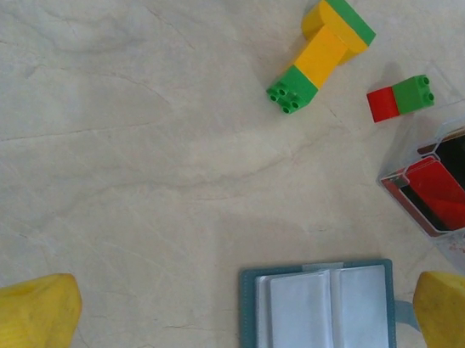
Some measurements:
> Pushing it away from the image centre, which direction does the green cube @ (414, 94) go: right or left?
Right
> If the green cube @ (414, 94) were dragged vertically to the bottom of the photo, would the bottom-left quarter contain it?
No
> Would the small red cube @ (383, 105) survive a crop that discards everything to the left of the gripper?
Yes
